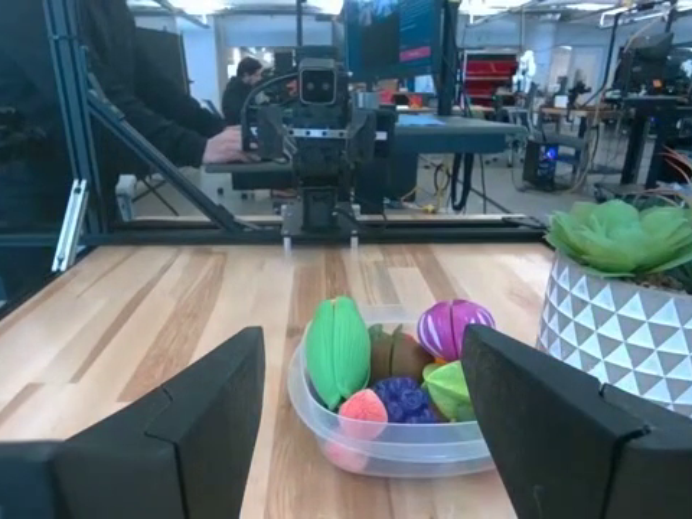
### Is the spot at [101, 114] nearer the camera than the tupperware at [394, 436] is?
No.

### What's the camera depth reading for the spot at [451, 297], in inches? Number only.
22.8

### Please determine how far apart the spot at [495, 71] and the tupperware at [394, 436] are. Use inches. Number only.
218.6

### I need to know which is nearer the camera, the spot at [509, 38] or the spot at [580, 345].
spot at [580, 345]

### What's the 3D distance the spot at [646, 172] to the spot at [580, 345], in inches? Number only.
200.0

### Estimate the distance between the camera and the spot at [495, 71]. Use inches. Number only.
202.9

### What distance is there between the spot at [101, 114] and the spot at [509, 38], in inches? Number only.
210.1

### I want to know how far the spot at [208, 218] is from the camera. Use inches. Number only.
32.1

